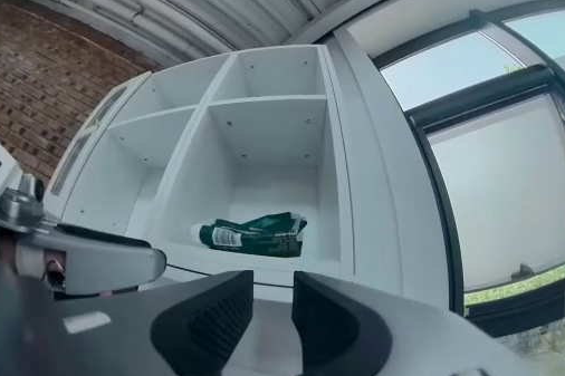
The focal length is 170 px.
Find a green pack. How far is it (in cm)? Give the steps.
Pixel: (250, 233)
Endpoints: (198, 234), (302, 234)
Apparent size = 302 - 198 = 104 px
Physical size ≈ 14.5 cm
Depth = focal length · physical size / apparent size = 170 · 14.5 / 104 = 23.7 cm
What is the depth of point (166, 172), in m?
0.27
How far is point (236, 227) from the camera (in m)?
0.25
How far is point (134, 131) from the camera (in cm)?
41.6
